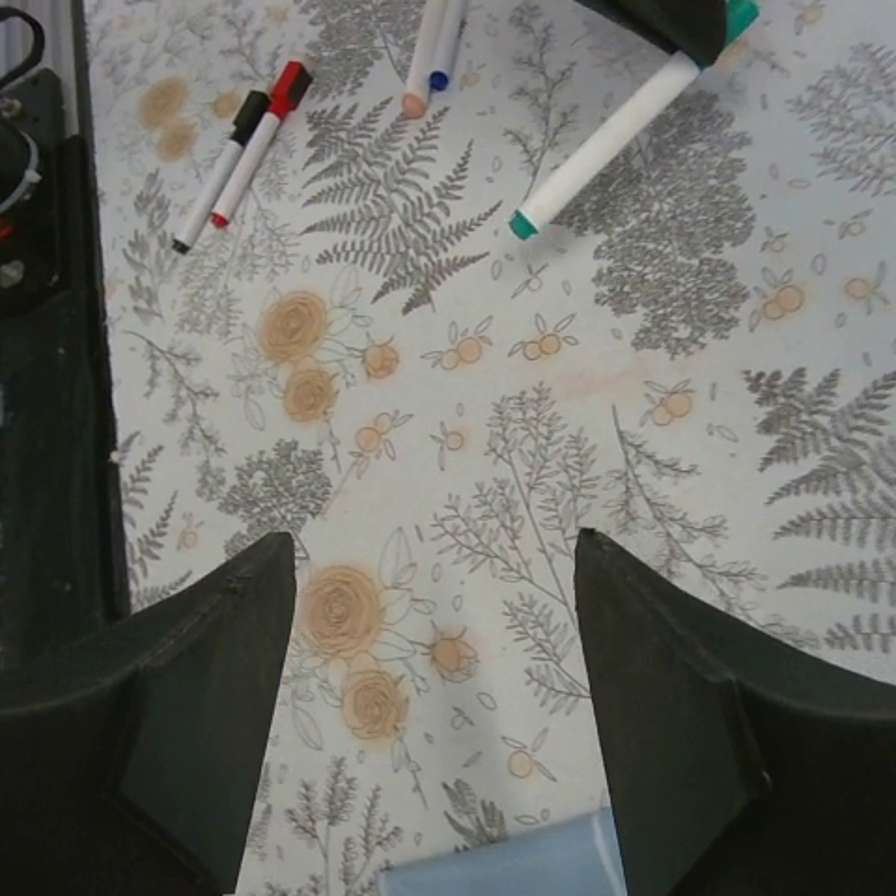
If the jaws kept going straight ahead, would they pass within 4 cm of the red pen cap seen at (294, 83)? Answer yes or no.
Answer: No.
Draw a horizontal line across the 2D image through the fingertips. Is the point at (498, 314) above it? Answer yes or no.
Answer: Yes.
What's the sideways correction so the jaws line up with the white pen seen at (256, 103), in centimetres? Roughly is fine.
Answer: Left 11 cm.
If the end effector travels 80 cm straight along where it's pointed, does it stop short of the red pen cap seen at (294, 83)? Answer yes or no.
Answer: No.
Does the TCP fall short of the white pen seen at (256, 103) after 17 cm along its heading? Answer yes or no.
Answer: Yes.
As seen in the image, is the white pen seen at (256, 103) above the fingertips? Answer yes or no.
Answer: Yes.
